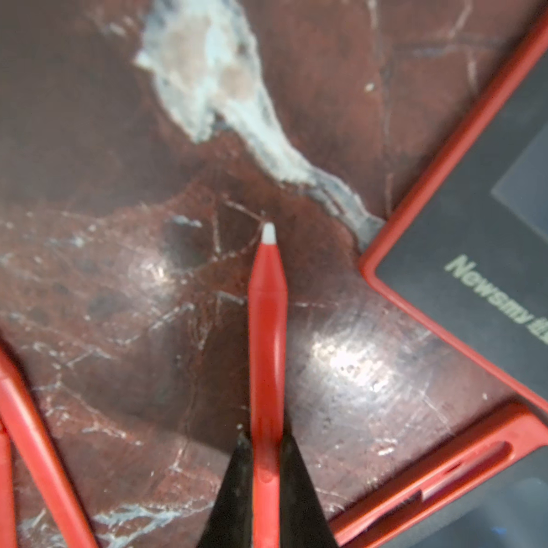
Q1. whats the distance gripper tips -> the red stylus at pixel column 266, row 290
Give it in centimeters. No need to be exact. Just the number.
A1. 5

